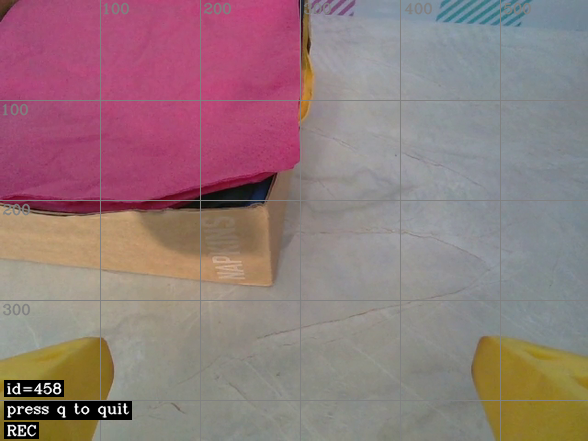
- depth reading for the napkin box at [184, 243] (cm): 14.3
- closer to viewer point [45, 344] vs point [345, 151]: point [45, 344]
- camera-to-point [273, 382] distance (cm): 14.3
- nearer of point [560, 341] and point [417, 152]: point [560, 341]
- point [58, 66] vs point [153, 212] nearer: point [153, 212]
